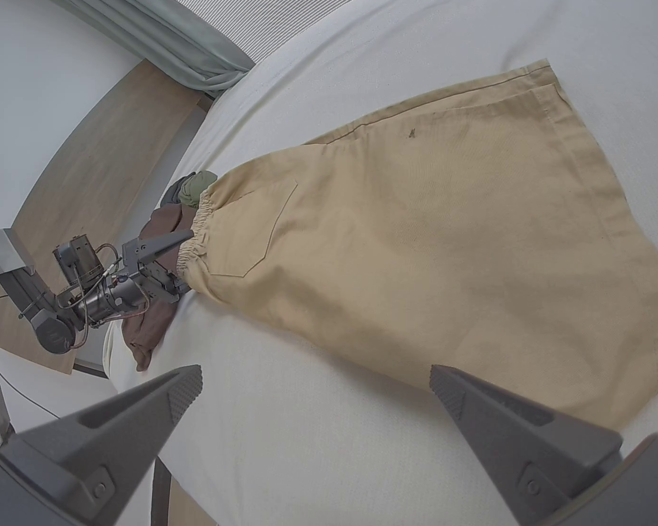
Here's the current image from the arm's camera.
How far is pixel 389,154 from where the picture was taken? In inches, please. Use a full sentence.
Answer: In this image, the depth of pixel 389,154 is roughly 8.4 in.
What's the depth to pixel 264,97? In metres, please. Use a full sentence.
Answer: The distance from the camera to pixel 264,97 is 0.539 m.
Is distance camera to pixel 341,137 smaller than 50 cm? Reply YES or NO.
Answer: YES.
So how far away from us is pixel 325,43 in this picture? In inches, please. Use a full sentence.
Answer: Pixel 325,43 appears at a camera distance of 19.3 in.
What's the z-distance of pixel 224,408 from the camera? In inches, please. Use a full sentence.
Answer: The distance between the lens and pixel 224,408 is 8.9 in.
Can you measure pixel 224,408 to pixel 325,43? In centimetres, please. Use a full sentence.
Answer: The 3D distance between pixel 224,408 and pixel 325,43 comes to 77.0 cm.
